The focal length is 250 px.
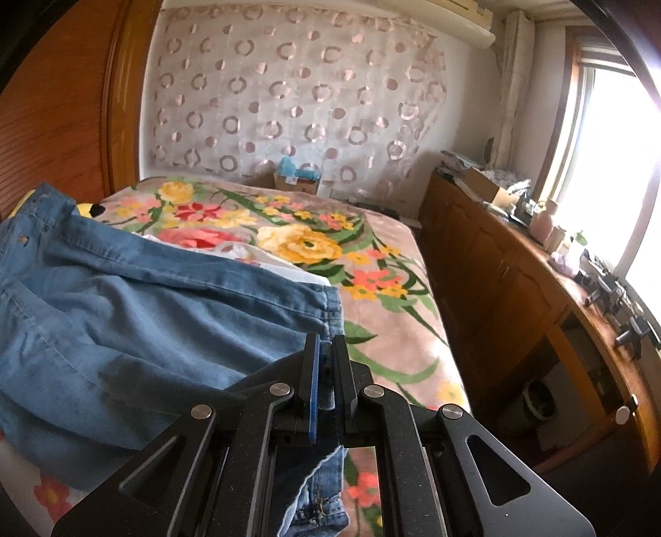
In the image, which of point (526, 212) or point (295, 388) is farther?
point (526, 212)

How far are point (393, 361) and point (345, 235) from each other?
0.617 metres

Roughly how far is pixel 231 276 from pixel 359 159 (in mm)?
1731

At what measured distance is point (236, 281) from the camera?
0.863 ft

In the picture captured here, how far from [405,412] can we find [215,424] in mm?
57

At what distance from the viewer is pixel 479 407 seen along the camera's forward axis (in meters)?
0.914

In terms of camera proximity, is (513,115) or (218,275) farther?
(513,115)

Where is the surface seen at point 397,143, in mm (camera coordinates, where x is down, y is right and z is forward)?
(-945, 547, 1631)

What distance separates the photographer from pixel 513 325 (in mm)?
859

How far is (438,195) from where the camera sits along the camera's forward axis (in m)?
1.666

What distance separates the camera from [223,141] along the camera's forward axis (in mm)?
1652

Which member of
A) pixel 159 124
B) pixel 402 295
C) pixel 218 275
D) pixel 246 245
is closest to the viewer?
pixel 218 275

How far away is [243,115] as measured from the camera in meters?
1.546

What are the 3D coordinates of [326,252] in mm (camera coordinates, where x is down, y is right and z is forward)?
(-75, 13, 904)

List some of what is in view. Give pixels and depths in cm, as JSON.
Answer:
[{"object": "jeans", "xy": [136, 313], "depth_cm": 19.0}, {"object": "wooden cabinets", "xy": [508, 281], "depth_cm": 93.5}, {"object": "floral bedspread", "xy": [372, 289], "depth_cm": 77.5}]

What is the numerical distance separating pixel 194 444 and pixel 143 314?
0.196 metres

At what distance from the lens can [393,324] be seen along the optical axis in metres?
0.661

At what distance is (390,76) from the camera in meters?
1.347
